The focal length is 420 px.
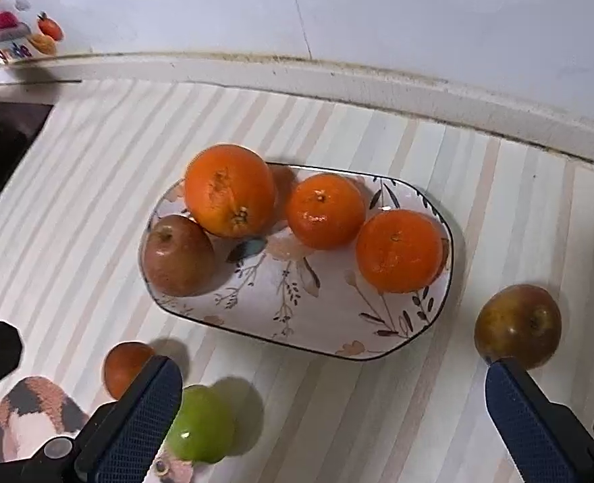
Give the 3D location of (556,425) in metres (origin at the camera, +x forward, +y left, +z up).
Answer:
(0.071, -0.056, -0.040)

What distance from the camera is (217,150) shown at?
0.334 metres

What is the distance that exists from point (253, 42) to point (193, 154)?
0.140 m

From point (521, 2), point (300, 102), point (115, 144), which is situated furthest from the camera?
point (115, 144)

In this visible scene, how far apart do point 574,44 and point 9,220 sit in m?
0.681

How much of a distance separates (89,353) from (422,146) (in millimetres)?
384

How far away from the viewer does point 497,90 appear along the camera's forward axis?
1.111 feet

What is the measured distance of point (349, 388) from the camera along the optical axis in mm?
302

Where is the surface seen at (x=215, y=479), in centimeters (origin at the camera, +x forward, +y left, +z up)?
(29.0, 6.8, -18.9)

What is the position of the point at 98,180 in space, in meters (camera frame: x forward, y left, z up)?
(0.469, 0.244, 0.075)

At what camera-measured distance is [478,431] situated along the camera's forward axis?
0.264 m

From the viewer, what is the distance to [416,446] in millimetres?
271

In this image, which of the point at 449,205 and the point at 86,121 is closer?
the point at 449,205

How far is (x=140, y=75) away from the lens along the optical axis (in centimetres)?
52.9

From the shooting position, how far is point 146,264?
321 mm

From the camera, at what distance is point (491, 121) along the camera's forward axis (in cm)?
36.2

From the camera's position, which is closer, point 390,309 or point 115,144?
point 390,309

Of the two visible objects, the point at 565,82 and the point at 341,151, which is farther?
the point at 341,151

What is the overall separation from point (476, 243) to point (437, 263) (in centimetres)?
6.8

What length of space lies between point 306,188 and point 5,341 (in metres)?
0.246

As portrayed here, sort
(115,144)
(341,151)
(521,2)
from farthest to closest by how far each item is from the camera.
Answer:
(115,144) → (341,151) → (521,2)

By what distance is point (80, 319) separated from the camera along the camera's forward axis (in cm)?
38.5

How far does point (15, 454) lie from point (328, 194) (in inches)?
16.78
